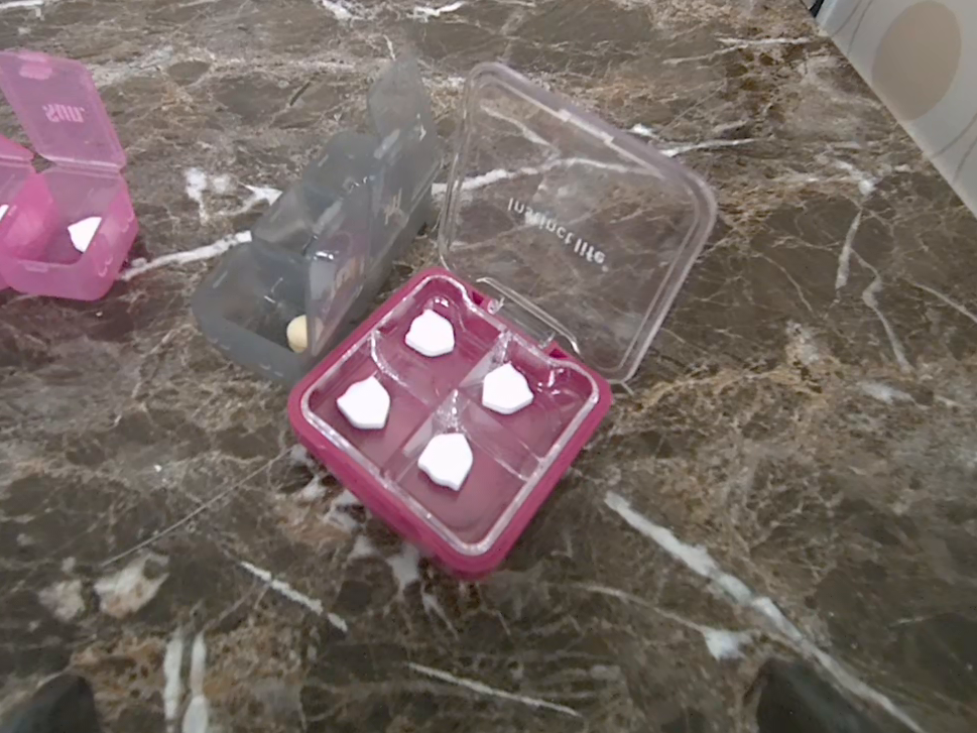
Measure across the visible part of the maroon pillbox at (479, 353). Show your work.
Physical span ≈ 10.0 cm
Endpoints: (385, 521), (609, 124)
Span in the image = sqrt((609 - 385)^2 + (521 - 124)^2) = 456 px
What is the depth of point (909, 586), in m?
0.178
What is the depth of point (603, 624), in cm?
16.7
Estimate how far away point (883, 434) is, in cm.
20.4
